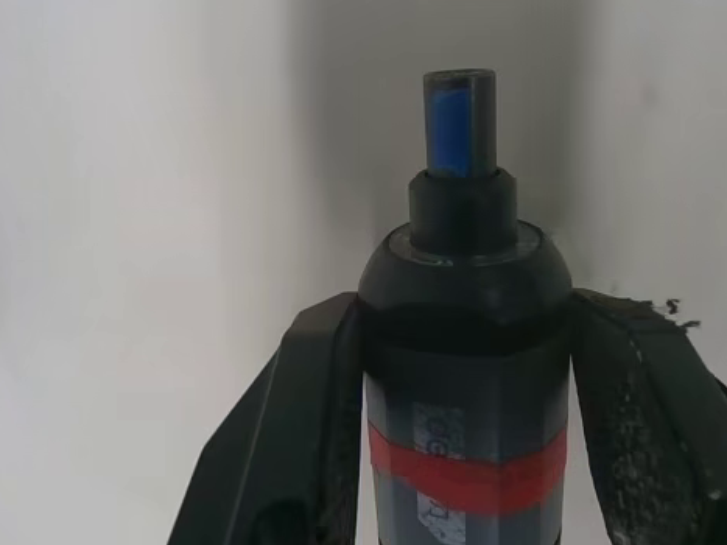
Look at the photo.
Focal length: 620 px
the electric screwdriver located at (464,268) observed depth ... 3.4 in
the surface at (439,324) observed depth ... 3.4 in
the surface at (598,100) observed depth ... 3.9 in
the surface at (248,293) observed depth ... 5.1 in
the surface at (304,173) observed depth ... 4.6 in
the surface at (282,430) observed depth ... 2.7 in
